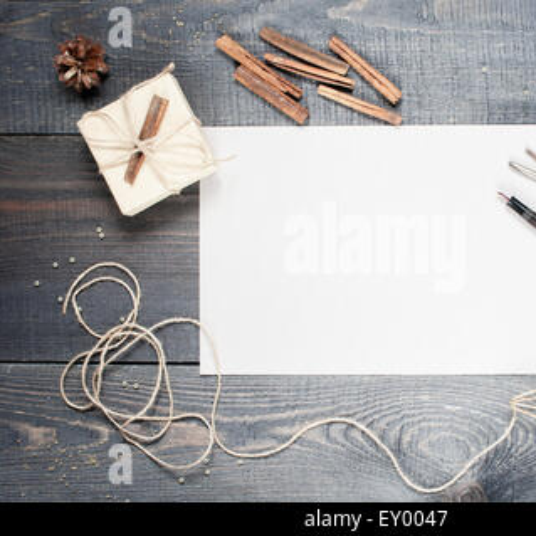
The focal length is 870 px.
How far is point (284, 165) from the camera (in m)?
0.747
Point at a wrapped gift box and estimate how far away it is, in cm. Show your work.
Pixel: (158, 150)
Edge pixels: (138, 84), (157, 202)
Size in pixels = √((157 − 138)² + (202 − 84)²) = 120 px
Actual size ≈ 9.9 cm
Distance = focal length × actual size ÷ size in pixels = 870 × 9.9 ÷ 120 = 71.8 cm
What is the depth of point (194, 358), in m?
0.747
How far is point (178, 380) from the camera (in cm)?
74.6
